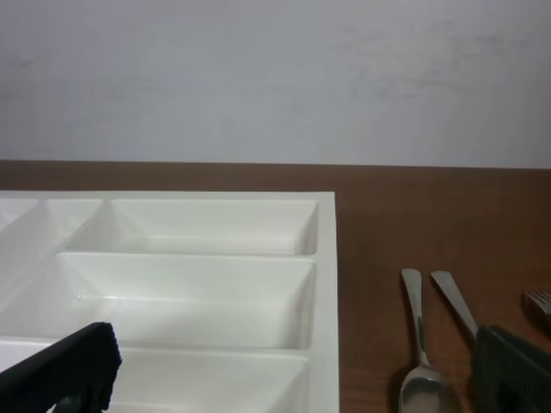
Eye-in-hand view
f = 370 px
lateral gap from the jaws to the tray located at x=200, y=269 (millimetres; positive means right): -82
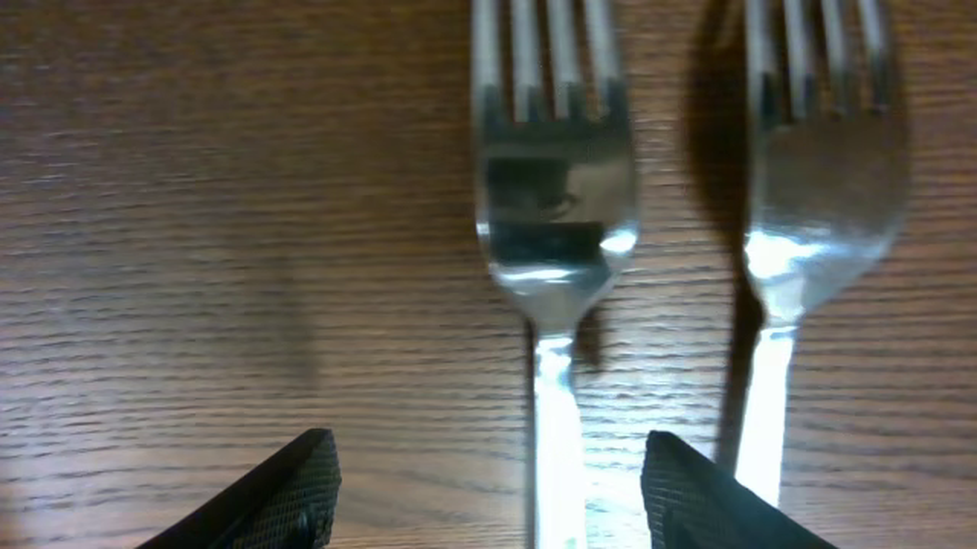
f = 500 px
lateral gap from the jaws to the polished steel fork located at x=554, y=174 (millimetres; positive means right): 12
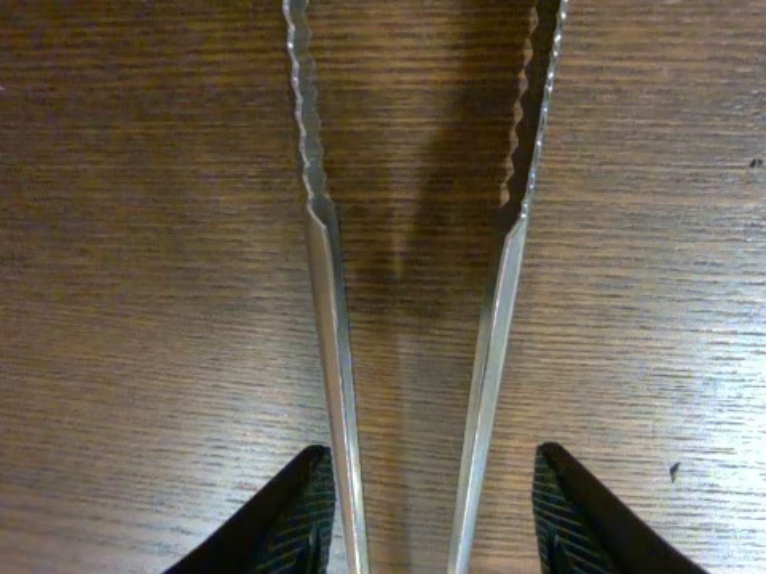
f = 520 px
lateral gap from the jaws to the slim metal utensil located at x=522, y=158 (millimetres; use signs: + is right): 17
